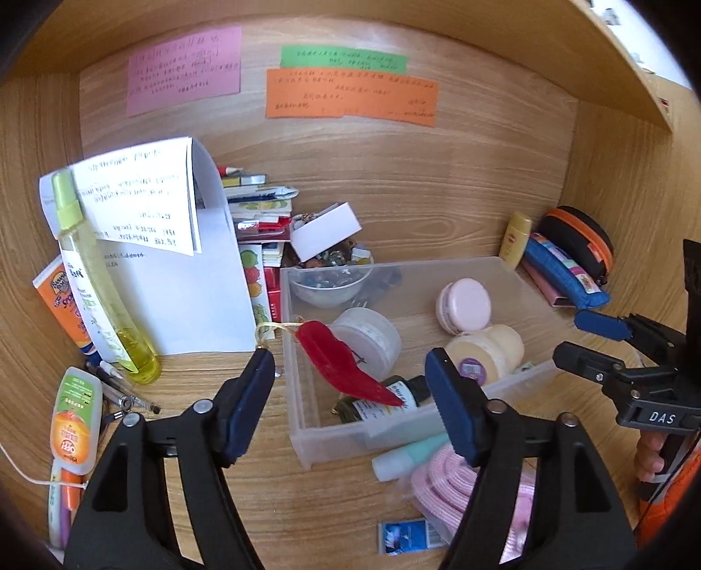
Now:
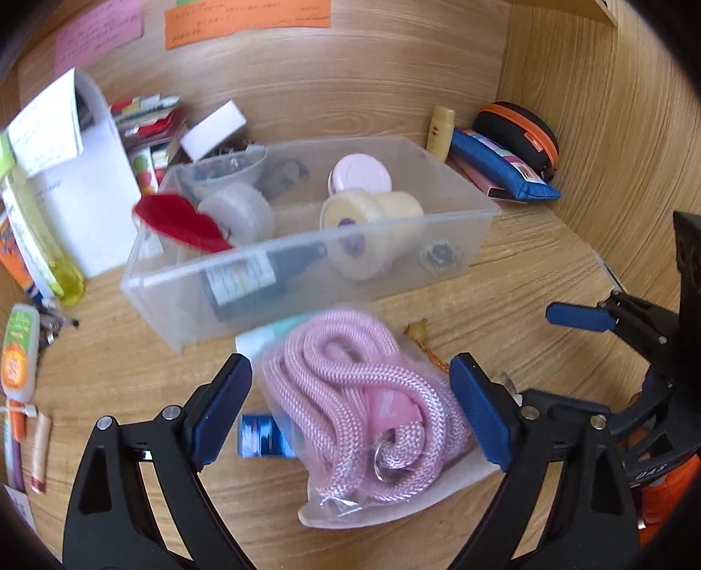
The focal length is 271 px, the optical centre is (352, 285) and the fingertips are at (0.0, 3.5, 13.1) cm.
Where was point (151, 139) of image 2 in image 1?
[266, 236]
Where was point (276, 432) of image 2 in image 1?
[404, 534]
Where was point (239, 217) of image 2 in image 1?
[378, 350]
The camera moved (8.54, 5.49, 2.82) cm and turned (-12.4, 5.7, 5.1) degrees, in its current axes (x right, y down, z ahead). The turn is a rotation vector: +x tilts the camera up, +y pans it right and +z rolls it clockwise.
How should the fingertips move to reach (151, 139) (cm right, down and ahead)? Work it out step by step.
In image 1: (266, 236)
Lens distortion: too large to triangulate
Depth: about 17.1 cm
Right of the camera: about -18.6 cm
Down from the camera: about -13.5 cm
From the fingertips = (right, down, depth) - fingertips = (-18.6, -13.5, 17.1) - (0.0, 3.5, 13.1) = (-18.6, -17.0, 4.0) cm
Between the fingers? no
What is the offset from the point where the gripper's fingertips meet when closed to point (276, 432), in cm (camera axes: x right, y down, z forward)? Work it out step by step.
In image 1: (404, 534)
Lens distortion: too large to triangulate
Depth: about 13.2 cm
Right of the camera: about -4.3 cm
Down from the camera: about 8.3 cm
From the fingertips = (right, down, depth) - fingertips = (-4.3, 8.3, 13.2) - (0.0, 3.5, 13.1) = (-4.3, 4.8, 0.1) cm
Between the fingers? no
